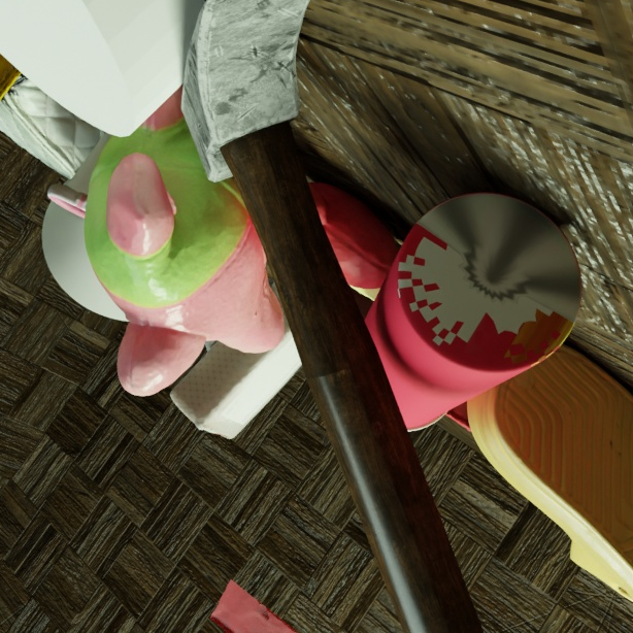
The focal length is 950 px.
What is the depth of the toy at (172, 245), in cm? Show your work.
Edges: (169, 97), (266, 352)
Actual span ≈ 16.3 cm
Apparent span = √((266 - 169)² + (352 - 97)²) = 273 px
Distance = focal length · actual span / apparent span = 950 · 16.3 / 273 = 56.7 cm
